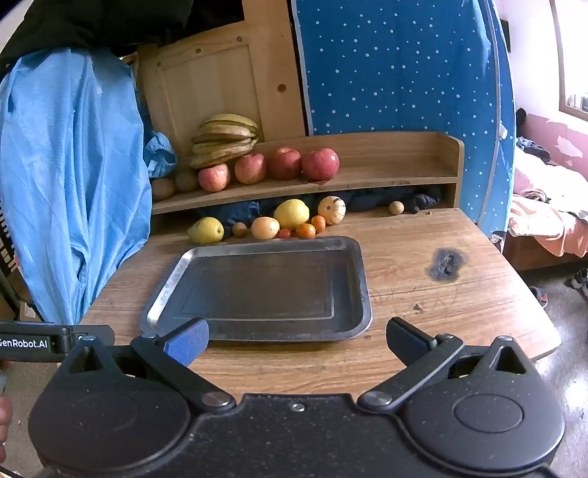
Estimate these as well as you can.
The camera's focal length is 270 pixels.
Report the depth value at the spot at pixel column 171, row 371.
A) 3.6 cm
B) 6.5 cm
B) 6.5 cm
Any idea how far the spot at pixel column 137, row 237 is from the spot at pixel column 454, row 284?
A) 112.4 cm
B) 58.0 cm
B) 58.0 cm
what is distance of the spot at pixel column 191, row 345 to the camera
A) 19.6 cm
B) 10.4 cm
B) 10.4 cm
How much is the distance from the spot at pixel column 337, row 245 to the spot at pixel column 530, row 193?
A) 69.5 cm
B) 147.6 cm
B) 147.6 cm
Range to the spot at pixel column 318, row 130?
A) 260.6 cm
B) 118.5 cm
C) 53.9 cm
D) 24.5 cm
C) 53.9 cm
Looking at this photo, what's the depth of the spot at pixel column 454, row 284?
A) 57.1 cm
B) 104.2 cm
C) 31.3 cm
C) 31.3 cm
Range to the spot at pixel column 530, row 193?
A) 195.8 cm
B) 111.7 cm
B) 111.7 cm
